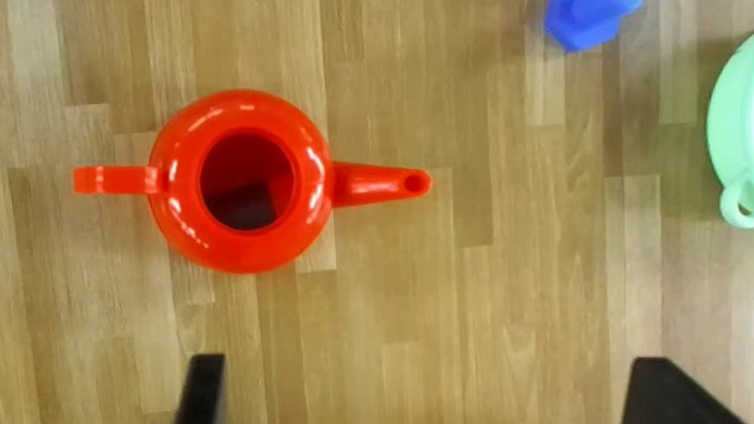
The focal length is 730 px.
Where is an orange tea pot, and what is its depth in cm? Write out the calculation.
Location: (243, 251)
Edge pixels: (207, 96), (292, 262)
Span in pixels = sqrt((292 - 207)^2 + (262 - 96)^2) = 186 px
True span: about 10.1 cm
Depth = focal length * true span / span in pixels = 730 * 10.1 / 186 = 39.6 cm
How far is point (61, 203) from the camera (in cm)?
46.3
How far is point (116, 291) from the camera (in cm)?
47.6
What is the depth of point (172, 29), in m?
0.458
